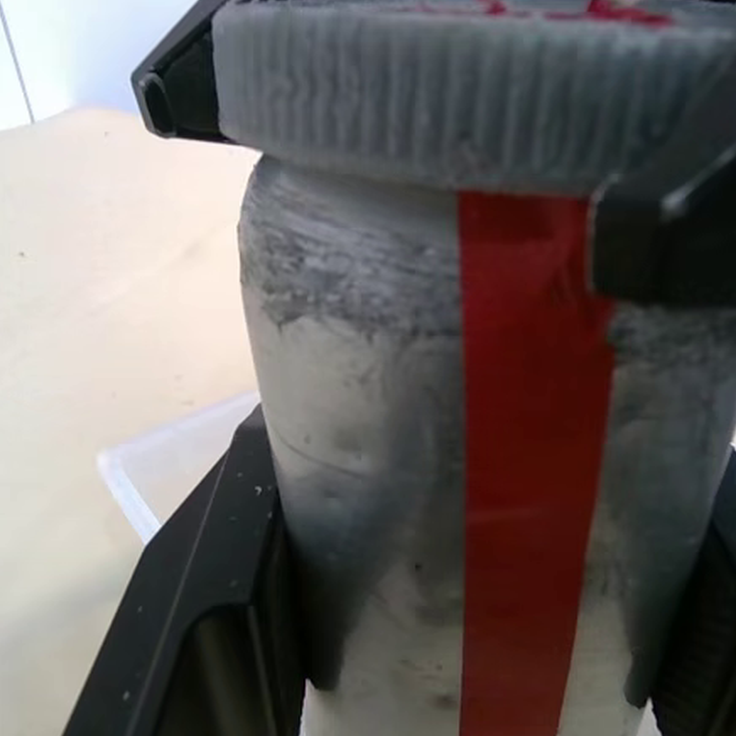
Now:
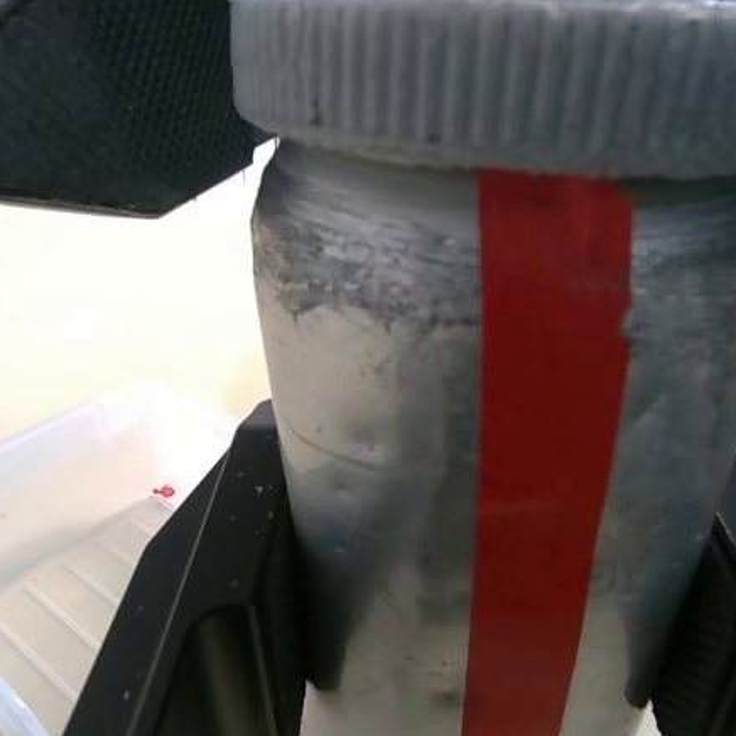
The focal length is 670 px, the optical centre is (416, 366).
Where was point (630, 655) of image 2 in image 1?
on the gripper
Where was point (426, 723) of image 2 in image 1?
moved
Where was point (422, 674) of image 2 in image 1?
moved
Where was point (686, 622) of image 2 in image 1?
on the gripper
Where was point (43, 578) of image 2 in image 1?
hidden
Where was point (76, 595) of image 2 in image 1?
hidden
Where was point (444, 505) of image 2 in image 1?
moved
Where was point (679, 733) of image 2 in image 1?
on the gripper
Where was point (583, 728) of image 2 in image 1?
on the gripper
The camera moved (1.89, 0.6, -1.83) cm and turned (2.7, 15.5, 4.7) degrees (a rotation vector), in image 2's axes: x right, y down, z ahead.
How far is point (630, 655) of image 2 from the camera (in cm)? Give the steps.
Match in image 1: it moves with the camera, so can't triangulate
Estimated depth ≈ 6.4 cm
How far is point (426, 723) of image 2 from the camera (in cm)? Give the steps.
Match in image 1: it moved, so can't triangulate
Estimated depth ≈ 6.6 cm
